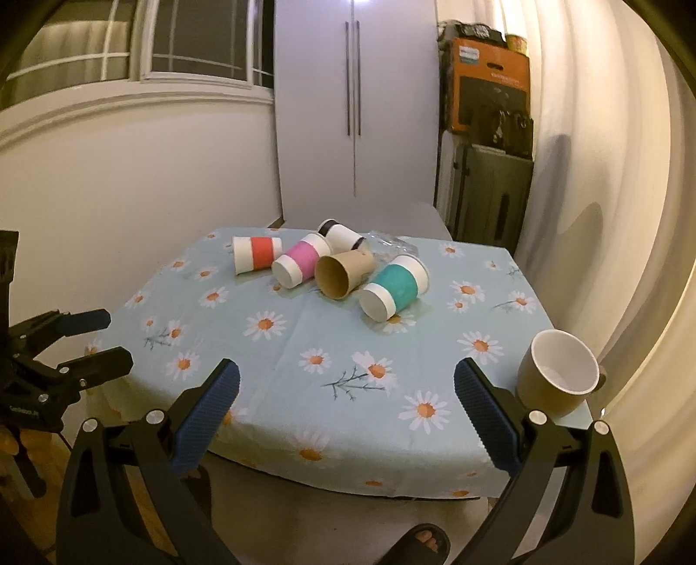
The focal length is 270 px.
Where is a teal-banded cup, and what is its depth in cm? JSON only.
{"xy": [404, 279], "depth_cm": 36.2}
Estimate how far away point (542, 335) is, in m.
0.242
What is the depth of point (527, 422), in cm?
6.1
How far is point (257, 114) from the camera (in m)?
1.253
